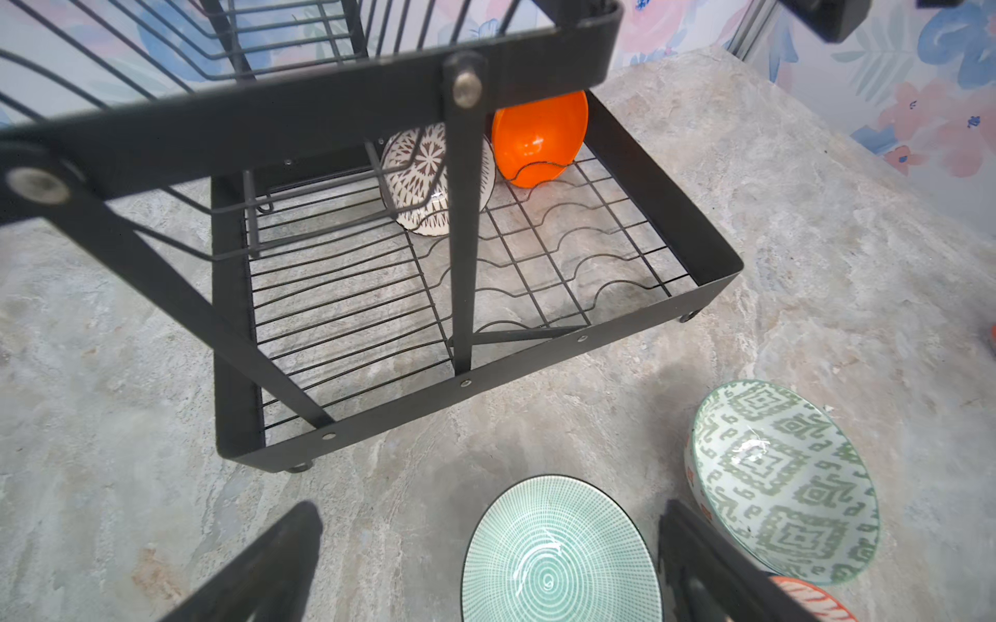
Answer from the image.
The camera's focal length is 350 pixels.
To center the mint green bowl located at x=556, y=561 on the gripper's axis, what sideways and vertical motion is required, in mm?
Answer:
48 mm to the right, then 159 mm down
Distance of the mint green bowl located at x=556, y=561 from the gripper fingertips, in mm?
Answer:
185 mm
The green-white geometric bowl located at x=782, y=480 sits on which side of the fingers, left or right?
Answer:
Right
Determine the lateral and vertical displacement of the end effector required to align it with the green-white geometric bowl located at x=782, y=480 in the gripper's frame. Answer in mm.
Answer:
228 mm to the right, then 137 mm down
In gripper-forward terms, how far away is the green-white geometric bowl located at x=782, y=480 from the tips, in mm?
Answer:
124 mm
